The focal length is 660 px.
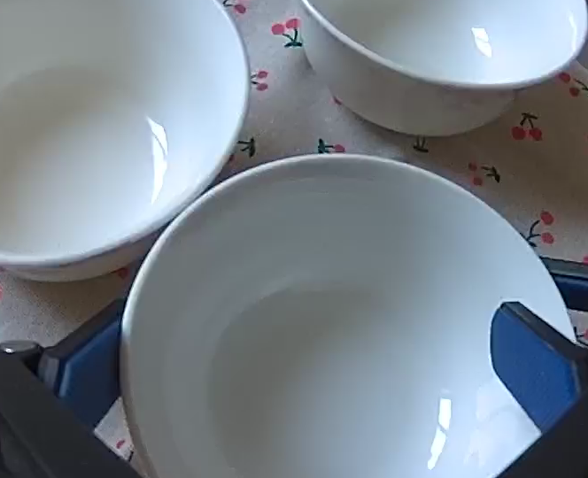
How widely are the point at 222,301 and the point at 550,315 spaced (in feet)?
0.250

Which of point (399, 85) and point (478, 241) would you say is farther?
point (399, 85)

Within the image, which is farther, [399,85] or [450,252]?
[399,85]

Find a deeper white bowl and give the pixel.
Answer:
(431, 3)

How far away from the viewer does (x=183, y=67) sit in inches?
7.72

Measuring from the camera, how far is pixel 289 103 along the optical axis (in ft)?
0.761

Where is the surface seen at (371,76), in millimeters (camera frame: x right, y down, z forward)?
(23, -48, 192)

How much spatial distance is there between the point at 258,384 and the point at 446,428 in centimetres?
4.5

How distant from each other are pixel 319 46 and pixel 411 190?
7.1cm

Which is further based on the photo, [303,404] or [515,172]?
[515,172]

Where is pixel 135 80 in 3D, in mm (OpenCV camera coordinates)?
(-54, -53, 215)

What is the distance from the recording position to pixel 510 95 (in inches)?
7.52

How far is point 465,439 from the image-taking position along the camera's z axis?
5.73 inches

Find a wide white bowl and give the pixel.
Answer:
[55, 110]

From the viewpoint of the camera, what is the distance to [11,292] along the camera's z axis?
0.618 ft

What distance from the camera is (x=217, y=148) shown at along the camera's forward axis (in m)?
0.159

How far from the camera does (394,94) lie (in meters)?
0.198

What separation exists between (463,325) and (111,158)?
12.7cm

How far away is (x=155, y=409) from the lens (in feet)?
0.431
